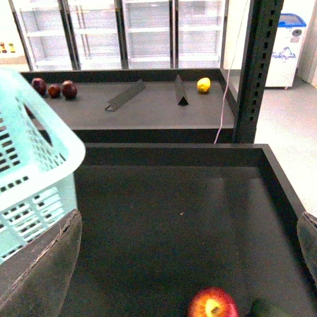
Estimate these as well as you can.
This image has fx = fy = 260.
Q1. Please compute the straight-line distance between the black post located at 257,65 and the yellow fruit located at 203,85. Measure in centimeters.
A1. 65.8 centimeters.

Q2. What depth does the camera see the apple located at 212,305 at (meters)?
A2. 0.395 meters.

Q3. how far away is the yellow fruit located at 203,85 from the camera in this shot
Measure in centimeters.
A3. 131.1 centimeters.

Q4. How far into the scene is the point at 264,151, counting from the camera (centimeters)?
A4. 74.7 centimeters.

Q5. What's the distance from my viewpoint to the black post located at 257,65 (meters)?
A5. 0.666 meters.

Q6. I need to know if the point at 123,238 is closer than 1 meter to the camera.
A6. Yes.

